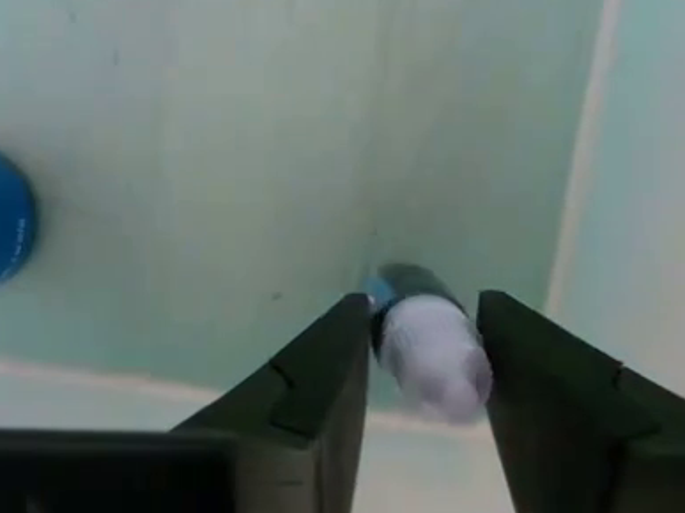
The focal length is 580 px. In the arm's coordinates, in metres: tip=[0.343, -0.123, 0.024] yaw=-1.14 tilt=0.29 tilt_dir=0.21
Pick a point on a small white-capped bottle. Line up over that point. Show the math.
Small white-capped bottle: pixel (425, 335)
Spot straight below the gripper: (406, 320)
Gap right in the picture ~ 0.000 m
Gap up in the picture ~ 0.002 m
Picture right, in the arm's axes = (cos(yaw), sin(yaw)) = (cos(-1.14), sin(-1.14)) = (0.418, -0.909)
Picture up, in the arm's axes = (-sin(yaw), cos(yaw)) = (0.909, 0.418)
Move = gap right * picture right + gap up * picture up = 0.000 * (0.418, -0.909) + 0.002 * (0.909, 0.418) = (0.002, 0.001) m
Goal = tip + move = (0.343, -0.123) + (0.002, 0.001) = (0.345, -0.122) m
Distance to move = sqrt(0.002**2 + 0.001**2) = 0.002 m
Lined up already (within 0.02 m)? 0.002 < 0.02, so yes
